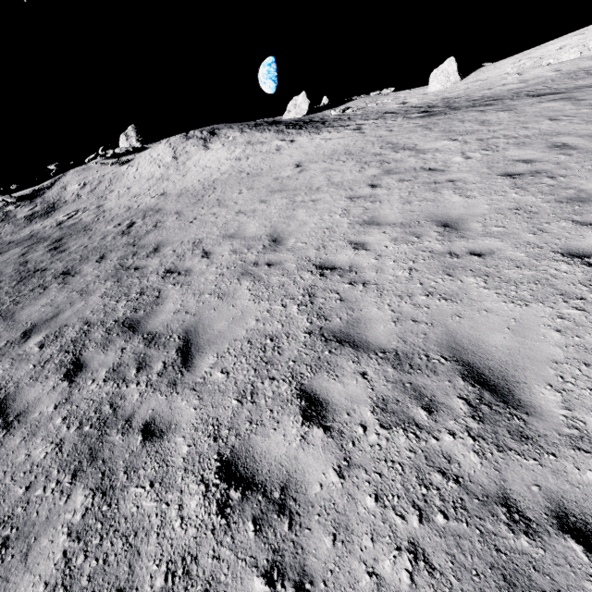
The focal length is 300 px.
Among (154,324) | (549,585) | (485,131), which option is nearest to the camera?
(549,585)

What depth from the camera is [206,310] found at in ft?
18.7

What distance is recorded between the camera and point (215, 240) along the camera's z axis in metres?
8.88

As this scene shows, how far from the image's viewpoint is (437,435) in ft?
9.53

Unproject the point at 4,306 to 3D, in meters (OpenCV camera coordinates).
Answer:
(-7.63, 0.28, 7.73)

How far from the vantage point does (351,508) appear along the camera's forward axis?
2545 mm

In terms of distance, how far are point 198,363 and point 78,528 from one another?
213cm

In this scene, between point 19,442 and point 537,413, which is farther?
point 19,442

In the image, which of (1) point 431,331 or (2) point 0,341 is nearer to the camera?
(1) point 431,331

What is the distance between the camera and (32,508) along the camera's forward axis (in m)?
3.08

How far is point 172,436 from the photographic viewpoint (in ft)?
11.5

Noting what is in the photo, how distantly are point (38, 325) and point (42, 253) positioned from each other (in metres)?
7.22

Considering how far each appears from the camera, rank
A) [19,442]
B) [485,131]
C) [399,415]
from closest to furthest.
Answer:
[399,415] → [19,442] → [485,131]

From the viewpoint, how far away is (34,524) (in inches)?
115

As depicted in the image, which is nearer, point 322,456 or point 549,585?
point 549,585

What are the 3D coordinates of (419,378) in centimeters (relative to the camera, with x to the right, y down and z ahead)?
(145, 97, 348)

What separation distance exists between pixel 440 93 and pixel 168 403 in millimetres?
34601

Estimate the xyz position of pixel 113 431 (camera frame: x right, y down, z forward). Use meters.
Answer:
(-2.30, 1.71, 3.73)

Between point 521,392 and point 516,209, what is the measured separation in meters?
4.82

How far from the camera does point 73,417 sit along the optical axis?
403 centimetres

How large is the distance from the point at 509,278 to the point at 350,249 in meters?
2.99

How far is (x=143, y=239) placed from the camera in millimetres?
10602

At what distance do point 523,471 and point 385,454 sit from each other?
1125 mm
